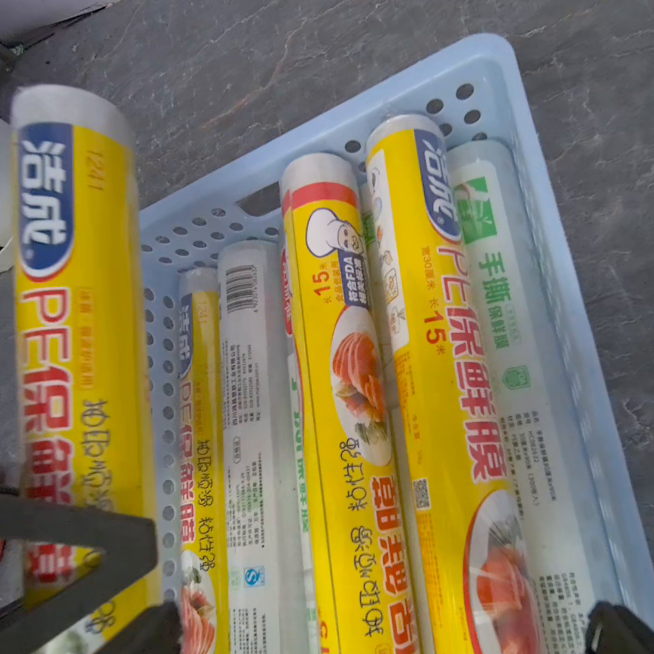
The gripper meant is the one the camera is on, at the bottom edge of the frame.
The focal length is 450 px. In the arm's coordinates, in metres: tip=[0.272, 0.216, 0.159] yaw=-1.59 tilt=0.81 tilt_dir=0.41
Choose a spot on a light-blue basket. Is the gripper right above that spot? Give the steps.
Light-blue basket: pixel (491, 67)
Going straight down, the gripper lands at: (471, 591)
Gap right in the picture ≈ 0.018 m
Gap up in the picture ≈ 0.201 m
Picture right, in the arm's axes = (cos(yaw), sin(yaw)) = (cos(-1.59), sin(-1.59)) = (-0.019, -1.000)
Picture up, in the arm's axes = (-sin(yaw), cos(yaw)) = (1.000, -0.019)
Move = gap right × picture right + gap up × picture up = 0.018 × (-0.019, -1.000) + 0.201 × (1.000, -0.019) = (0.201, -0.022) m
New position = tip + move = (0.272, 0.216) + (0.201, -0.022) = (0.473, 0.194) m
Distance to move = √(0.201² + (-0.022)²) = 0.202 m
Lined up (within 0.02 m)? 0.202 ≥ 0.02, so no
